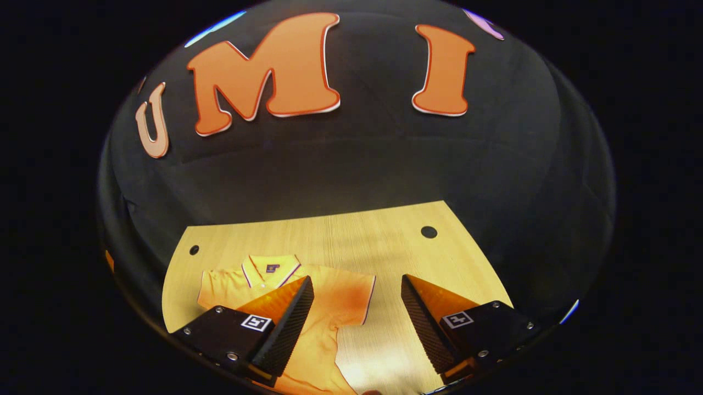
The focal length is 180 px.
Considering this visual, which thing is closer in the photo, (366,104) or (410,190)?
(366,104)

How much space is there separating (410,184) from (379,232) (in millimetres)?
193

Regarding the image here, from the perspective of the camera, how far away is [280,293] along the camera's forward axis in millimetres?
105

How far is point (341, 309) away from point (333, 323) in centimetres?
4.6

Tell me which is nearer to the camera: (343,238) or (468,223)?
(343,238)

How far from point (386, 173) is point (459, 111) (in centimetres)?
28.6

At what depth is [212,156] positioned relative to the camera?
35.2 centimetres

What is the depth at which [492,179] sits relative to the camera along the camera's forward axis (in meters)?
0.526

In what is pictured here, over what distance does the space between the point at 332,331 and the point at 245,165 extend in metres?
0.498

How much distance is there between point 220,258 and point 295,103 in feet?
1.841

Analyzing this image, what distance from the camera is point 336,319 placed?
299 mm

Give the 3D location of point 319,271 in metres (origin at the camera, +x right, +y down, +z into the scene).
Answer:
(-0.085, 0.203, 0.416)

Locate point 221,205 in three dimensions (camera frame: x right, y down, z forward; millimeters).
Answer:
(-457, 13, 493)

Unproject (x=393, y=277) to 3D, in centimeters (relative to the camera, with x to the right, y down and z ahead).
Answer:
(10.0, 20.9, 38.7)

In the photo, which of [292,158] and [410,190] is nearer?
[292,158]

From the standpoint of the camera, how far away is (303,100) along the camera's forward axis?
0.962 ft

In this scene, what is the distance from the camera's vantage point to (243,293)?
1.104ft

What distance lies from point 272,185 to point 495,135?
2.312 feet

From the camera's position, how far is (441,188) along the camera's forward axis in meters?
0.547

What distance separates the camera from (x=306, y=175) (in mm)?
456

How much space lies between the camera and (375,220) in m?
0.564

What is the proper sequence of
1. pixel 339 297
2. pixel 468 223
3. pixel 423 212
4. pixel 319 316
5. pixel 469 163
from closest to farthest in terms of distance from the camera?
pixel 319 316 < pixel 339 297 < pixel 469 163 < pixel 423 212 < pixel 468 223

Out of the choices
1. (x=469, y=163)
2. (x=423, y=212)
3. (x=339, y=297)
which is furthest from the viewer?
(x=423, y=212)
